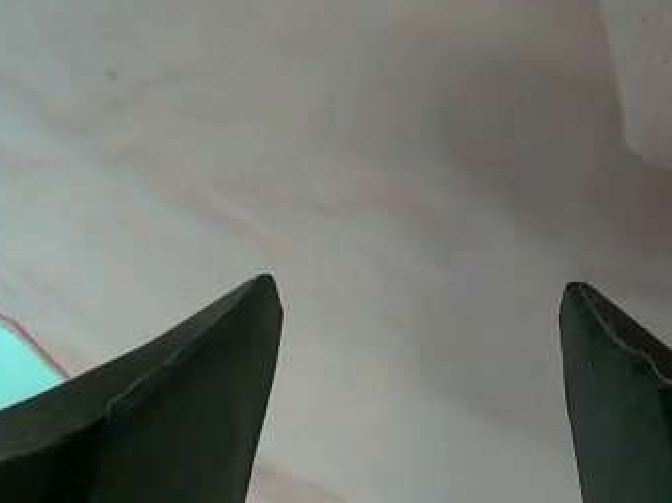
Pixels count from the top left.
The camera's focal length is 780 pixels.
Are my finger tips less than 4 inches off from the cloth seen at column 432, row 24? (Y/N)
Y.
